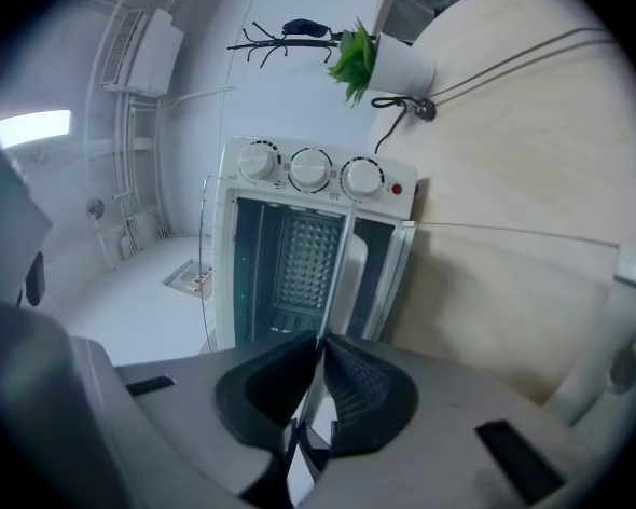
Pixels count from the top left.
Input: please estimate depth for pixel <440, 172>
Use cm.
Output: 16.0 centimeters
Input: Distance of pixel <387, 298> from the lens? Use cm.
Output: 19.5 centimeters
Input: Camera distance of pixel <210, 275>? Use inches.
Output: 56.8 inches
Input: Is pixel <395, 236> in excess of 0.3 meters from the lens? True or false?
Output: false
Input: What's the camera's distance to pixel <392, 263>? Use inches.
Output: 7.6 inches
